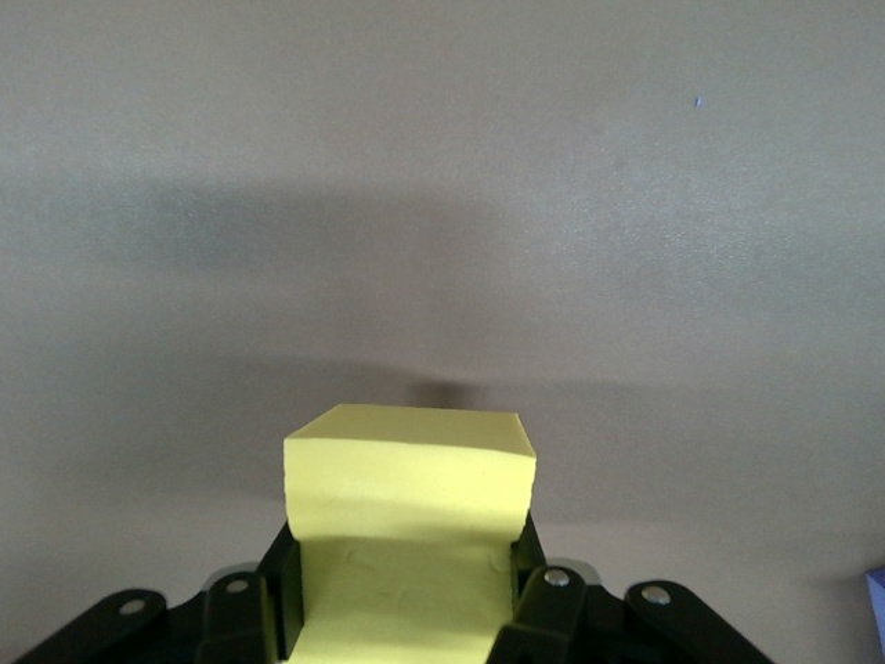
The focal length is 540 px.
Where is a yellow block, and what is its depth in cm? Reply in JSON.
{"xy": [407, 498], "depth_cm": 13.1}
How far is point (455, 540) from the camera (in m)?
0.132
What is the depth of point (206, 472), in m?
0.237
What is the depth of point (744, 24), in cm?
19.5
